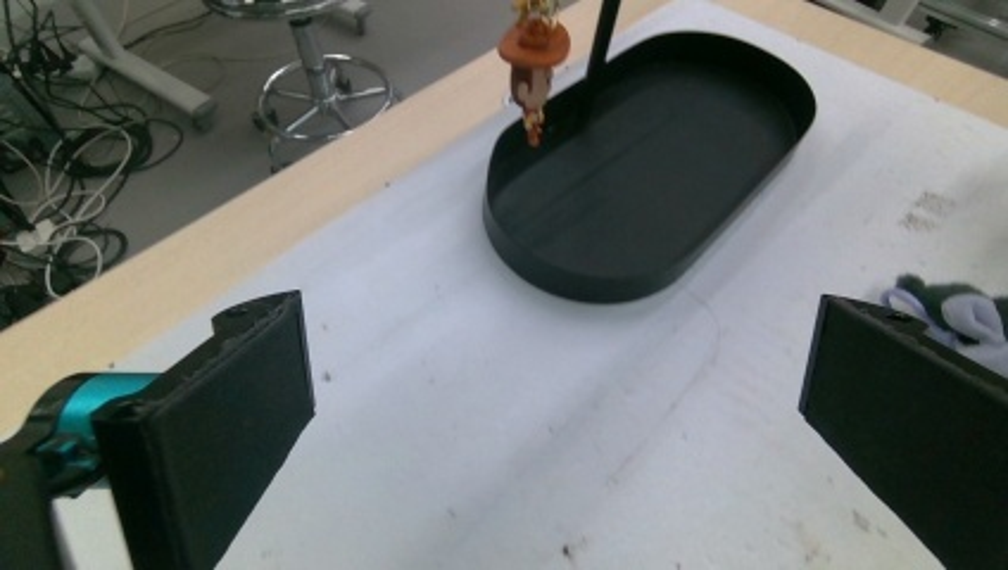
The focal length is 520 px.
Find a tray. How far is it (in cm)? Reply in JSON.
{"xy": [681, 124], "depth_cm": 42.2}
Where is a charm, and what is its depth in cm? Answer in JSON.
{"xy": [533, 48], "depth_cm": 26.3}
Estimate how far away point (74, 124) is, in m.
1.268
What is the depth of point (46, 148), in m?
1.203
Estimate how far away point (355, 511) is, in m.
0.245
